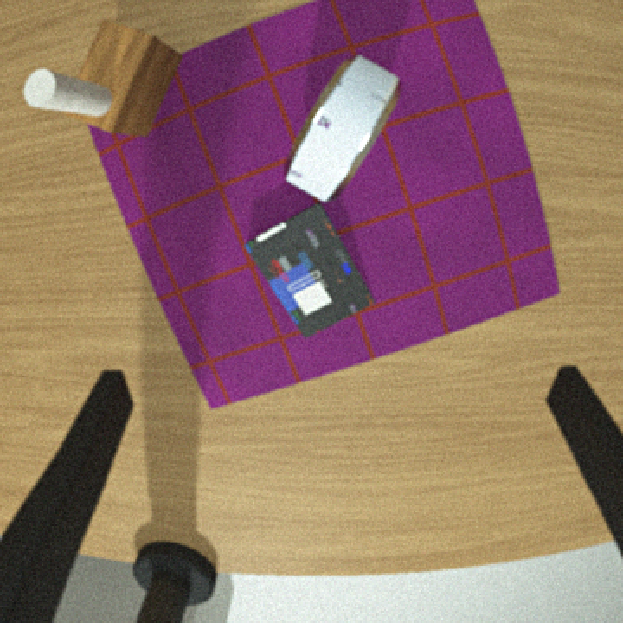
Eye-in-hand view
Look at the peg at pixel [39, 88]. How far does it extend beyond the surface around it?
about 2.5 in
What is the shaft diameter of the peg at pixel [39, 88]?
about 0.7 in
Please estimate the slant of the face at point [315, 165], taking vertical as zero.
about 51 deg
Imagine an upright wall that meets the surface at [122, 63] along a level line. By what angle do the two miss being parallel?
about 90 deg
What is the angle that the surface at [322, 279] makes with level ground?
about 10 deg
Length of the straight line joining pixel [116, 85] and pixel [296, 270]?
about 6.6 in
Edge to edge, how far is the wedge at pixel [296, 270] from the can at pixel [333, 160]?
about 0.5 in
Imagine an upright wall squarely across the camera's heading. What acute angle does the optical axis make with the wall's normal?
about 72 deg
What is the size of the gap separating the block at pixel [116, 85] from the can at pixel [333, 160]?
about 4.0 in
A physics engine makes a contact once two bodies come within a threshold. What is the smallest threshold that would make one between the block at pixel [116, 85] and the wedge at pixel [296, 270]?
about 4.1 in
